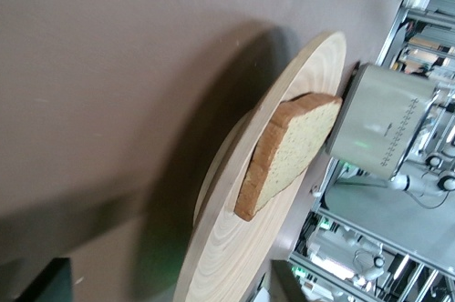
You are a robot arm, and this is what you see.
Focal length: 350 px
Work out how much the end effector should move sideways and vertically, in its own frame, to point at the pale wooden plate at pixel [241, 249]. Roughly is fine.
6 centimeters to the right, 8 centimeters down.
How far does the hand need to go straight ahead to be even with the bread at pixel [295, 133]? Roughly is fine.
Approx. 9 centimeters.
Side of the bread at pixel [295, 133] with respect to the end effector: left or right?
Right.
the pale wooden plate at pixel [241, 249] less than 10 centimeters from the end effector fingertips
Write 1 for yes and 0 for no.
0
